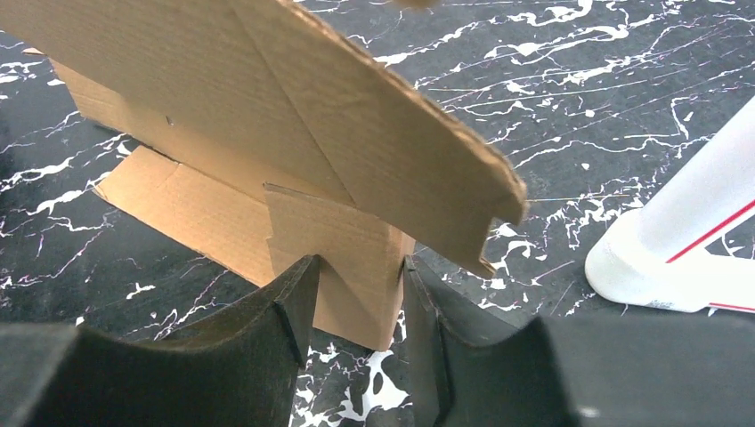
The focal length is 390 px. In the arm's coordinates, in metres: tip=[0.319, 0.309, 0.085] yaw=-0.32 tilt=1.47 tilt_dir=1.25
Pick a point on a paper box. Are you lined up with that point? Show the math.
Paper box: pixel (305, 159)
Where the gripper would land if it went straight down: (357, 263)
Gap right in the image: about -0.009 m
Gap up in the image: about 0.005 m
Image right, in the arm's axes = (cos(yaw), sin(yaw)) = (cos(-0.32), sin(-0.32)) = (0.949, -0.315)
Image up, in the arm's axes = (-sin(yaw), cos(yaw)) = (0.315, 0.949)
Move = gap right * image right + gap up * image up = -0.009 * (0.949, -0.315) + 0.005 * (0.315, 0.949) = (-0.007, 0.008) m
Goal = tip + move = (0.319, 0.309) + (-0.007, 0.008) = (0.312, 0.317) m
Distance to move = sqrt((-0.007)^2 + 0.008^2) = 0.011 m
Lined up (within 0.02 m)? 0.011 < 0.02, so yes
